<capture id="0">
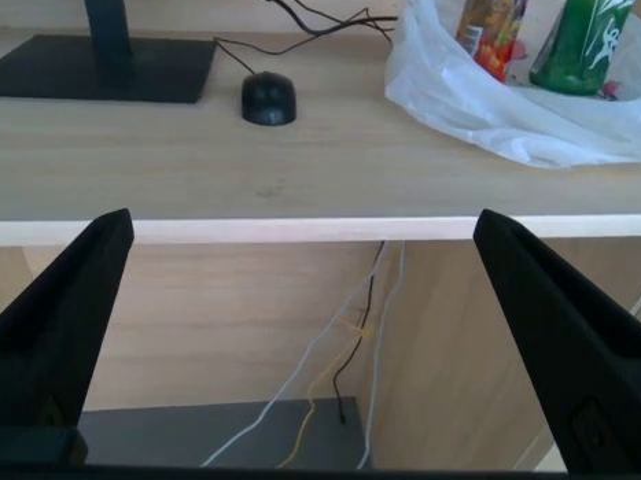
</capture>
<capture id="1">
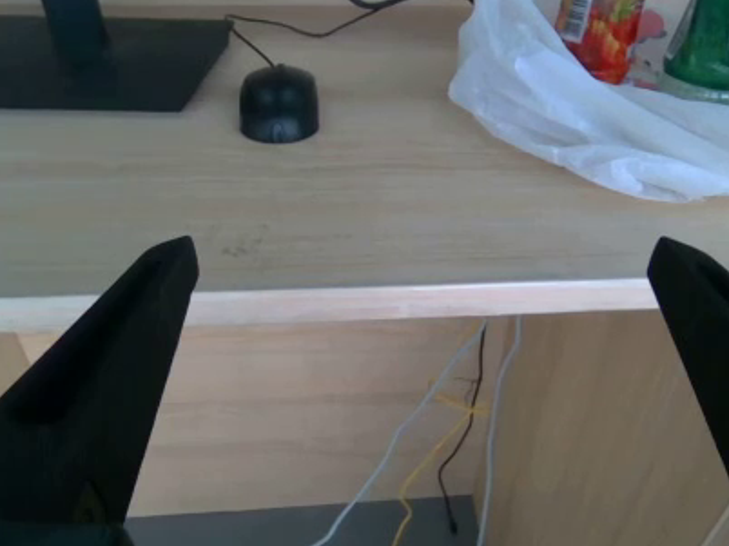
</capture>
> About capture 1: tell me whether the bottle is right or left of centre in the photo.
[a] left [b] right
[b] right
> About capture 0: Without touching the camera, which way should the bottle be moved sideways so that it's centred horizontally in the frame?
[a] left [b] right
[a] left
